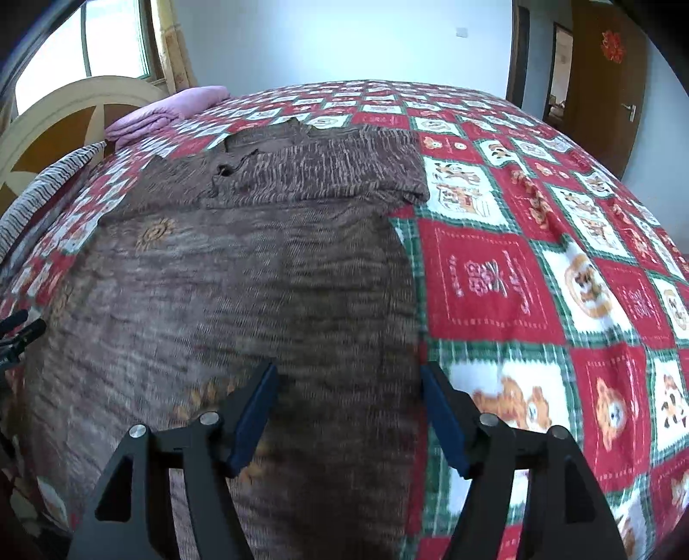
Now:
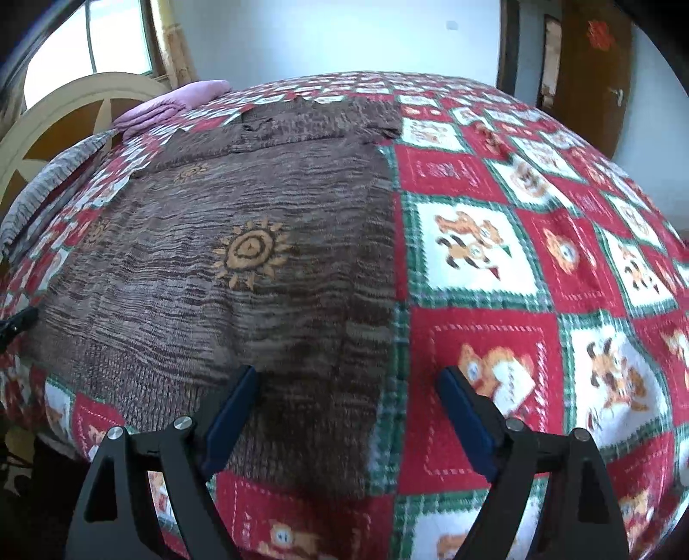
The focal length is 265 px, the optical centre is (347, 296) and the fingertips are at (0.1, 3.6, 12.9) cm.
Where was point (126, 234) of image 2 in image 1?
[84, 328]
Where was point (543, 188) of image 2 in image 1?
[606, 308]
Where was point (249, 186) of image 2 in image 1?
[212, 296]
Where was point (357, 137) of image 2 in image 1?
[366, 214]
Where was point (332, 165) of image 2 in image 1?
[328, 272]
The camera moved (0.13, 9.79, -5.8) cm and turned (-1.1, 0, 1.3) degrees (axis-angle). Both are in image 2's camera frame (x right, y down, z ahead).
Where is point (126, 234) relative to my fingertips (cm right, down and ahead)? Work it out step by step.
Match in image 1: (84, 328)
Lens distortion: too large to triangulate
Depth by eye ≈ 20.3 cm
Right of the camera ≈ -23.6 cm
Down from the camera ≈ -6.5 cm
From the fingertips = (right, down, depth) - fingertips = (-23.6, -6.5, 20.3) - (0.1, 3.6, 12.9) = (-23.7, -10.1, 7.4) cm
Between the fingers? no
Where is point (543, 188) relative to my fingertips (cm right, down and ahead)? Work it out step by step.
Match in image 1: (606, 308)
Lens distortion: too large to triangulate
Depth by eye ≈ 17.5 cm
Right of the camera ≈ 17.6 cm
Down from the camera ≈ -9.7 cm
From the fingertips = (right, down, depth) - fingertips = (17.6, -9.7, 17.5) - (0.1, 3.6, 12.9) = (17.5, -13.3, 4.6) cm
Between the fingers? no
